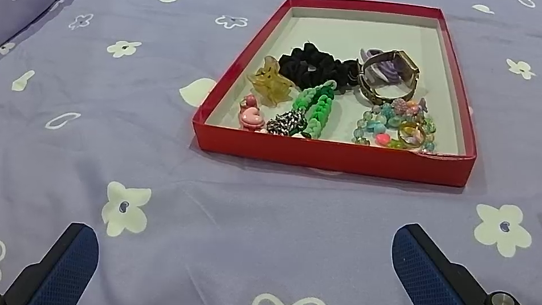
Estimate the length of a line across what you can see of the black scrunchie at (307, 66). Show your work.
Real size ≈ 7.9 cm
Edge pixels: (279, 63), (359, 69)
Size in pixels = √((359 - 279)² + (69 - 63)²) = 80 px
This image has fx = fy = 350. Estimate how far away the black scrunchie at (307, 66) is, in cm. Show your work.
Distance from the camera = focal length · real size / size in pixels = 350 · 7.9 / 80 = 34.6 cm
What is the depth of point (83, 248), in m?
0.096
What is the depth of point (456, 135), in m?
0.247
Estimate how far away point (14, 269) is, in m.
0.202
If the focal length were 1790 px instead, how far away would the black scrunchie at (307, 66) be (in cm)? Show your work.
Distance from the camera = focal length · real size / size in pixels = 1790 · 7.9 / 80 = 176.8 cm
